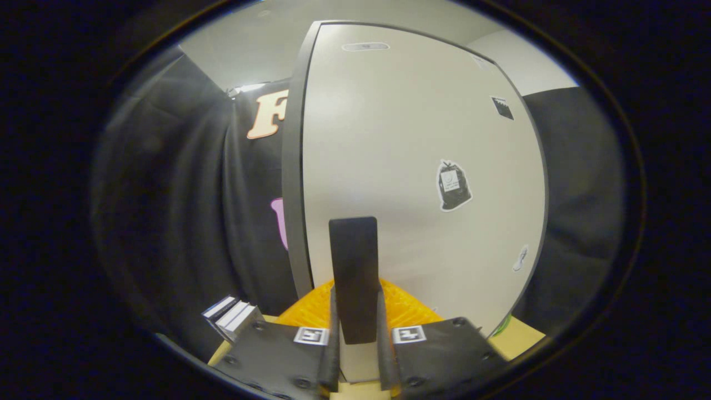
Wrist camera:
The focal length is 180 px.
From the camera, how far is the surface at (221, 195) (centimeters)? 62.9 centimeters
i need the depth for the dark upright handle @ (354, 278)
[centimeters] 11.3 centimeters
The surface at (274, 277) is how far from the camera (centimeters)? 62.6 centimeters
Does the surface at (307, 300) sit beyond the 16 centimeters mark from the camera? Reply YES or NO. NO
What's the depth of the surface at (382, 170) in this frame (centimeters)? 14.1 centimeters
